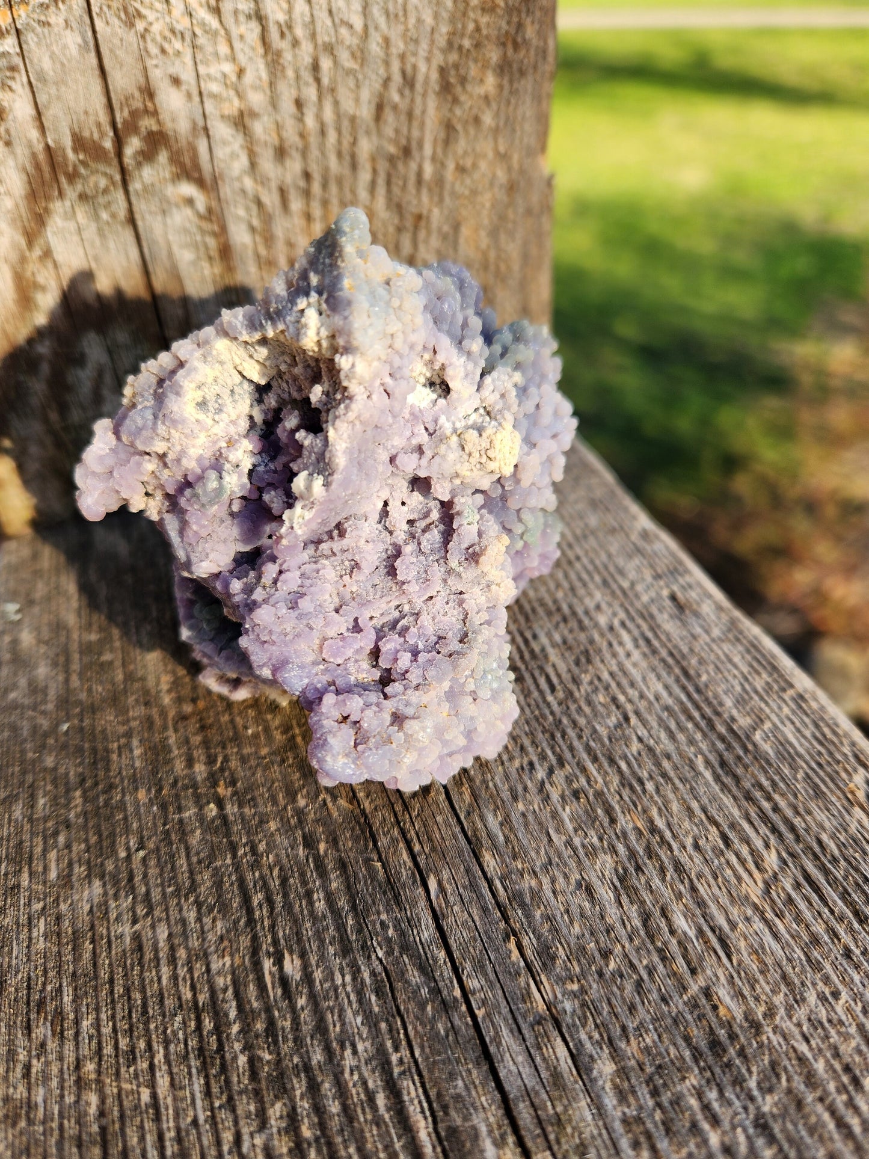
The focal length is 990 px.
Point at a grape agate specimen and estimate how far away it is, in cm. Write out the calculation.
Pixel: (349, 501)
Opposite edges: (302, 255), (409, 788)
Apparent span = sqrt((409 - 302)^2 + (788 - 255)^2) = 544 px
True span: about 8.2 cm
Distance = focal length * true span / apparent span = 990 * 8.2 / 544 = 14.9 cm
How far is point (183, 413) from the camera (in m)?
0.144
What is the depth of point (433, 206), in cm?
19.4
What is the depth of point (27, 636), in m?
0.184
